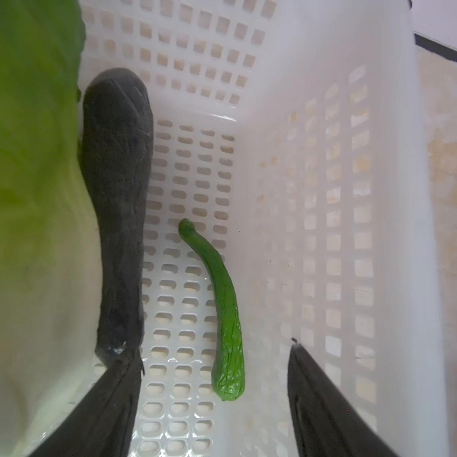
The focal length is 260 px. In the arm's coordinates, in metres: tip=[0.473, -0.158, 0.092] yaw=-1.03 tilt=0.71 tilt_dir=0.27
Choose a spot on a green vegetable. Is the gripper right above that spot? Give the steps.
Green vegetable: pixel (223, 312)
Spot straight below the gripper: (183, 326)
Offset right in the picture ≈ 0.023 m
Offset up in the picture ≈ 0.009 m
Picture right, in the arm's axes = (cos(yaw), sin(yaw)) = (cos(-1.03), sin(-1.03)) = (0.515, -0.857)
Picture up, in the arm's axes = (-sin(yaw), cos(yaw)) = (0.857, 0.515)
Move = offset right × picture right + offset up × picture up = 0.023 × (0.515, -0.857) + 0.009 × (0.857, 0.515) = (0.020, -0.015) m
New position = tip + move = (0.473, -0.158) + (0.020, -0.015) = (0.493, -0.173) m
Distance to move = √(0.020² + (-0.015)²) = 0.025 m
Lined up (within 0.02 m)? 0.025 ≥ 0.02, so no
